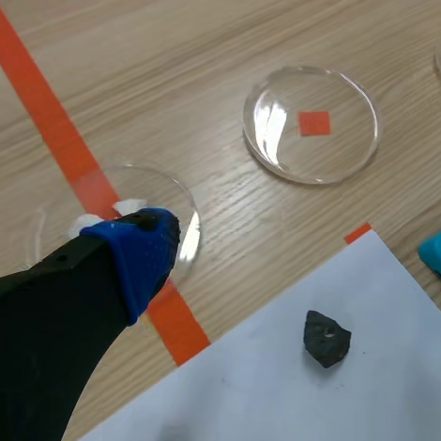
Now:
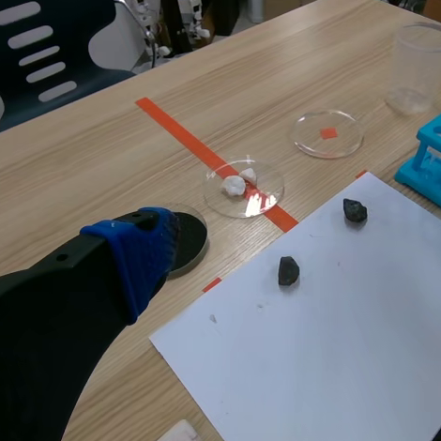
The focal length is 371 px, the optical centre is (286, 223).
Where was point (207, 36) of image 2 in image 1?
out of view
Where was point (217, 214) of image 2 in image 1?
hidden
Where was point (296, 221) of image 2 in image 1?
[205, 340]
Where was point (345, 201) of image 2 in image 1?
[310, 321]
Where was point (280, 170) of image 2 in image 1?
[201, 200]
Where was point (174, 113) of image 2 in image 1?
[26, 26]
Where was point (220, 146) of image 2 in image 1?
[99, 124]
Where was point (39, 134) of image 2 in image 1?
out of view
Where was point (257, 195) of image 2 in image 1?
hidden
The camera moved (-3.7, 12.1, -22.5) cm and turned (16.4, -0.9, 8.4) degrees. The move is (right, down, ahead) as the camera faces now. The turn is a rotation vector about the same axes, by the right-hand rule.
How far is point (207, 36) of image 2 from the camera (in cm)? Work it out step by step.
In image 1: out of view, so can't triangulate
Depth by eye ≈ 195.7 cm
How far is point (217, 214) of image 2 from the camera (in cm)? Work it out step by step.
In image 1: hidden, so can't triangulate
Depth by eye ≈ 40.1 cm
